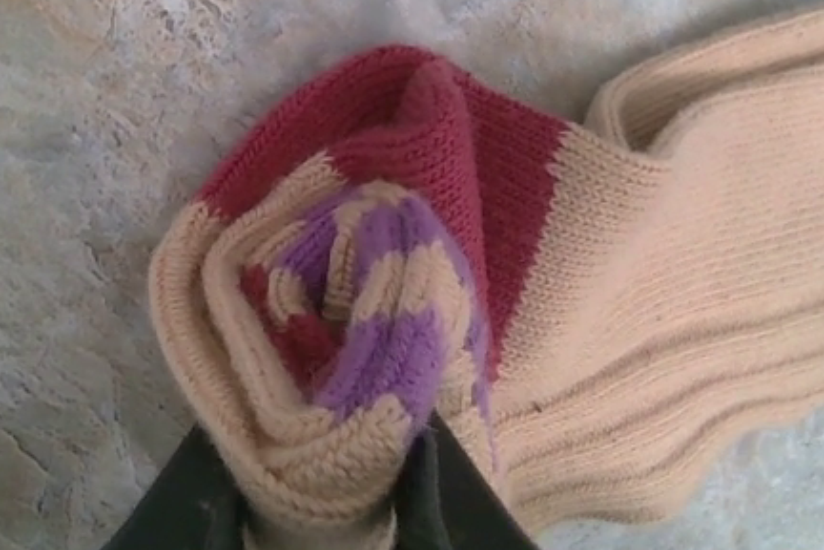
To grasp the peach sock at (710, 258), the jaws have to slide right.
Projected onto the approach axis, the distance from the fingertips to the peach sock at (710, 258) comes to 4.3 centimeters.
